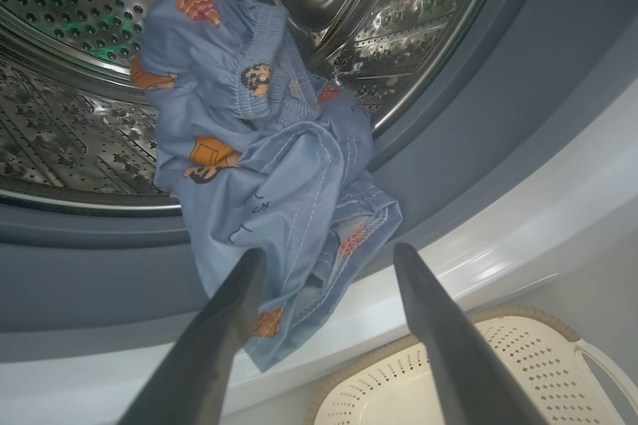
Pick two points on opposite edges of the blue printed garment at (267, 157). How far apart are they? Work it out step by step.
Real span ≈ 12.3 cm
Opposite edges: (178, 198), (365, 113)
Apparent span = √((365 - 178)² + (198 - 113)²) = 205 px
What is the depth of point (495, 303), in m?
0.308
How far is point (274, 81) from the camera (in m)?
0.160
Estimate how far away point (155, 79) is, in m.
0.169
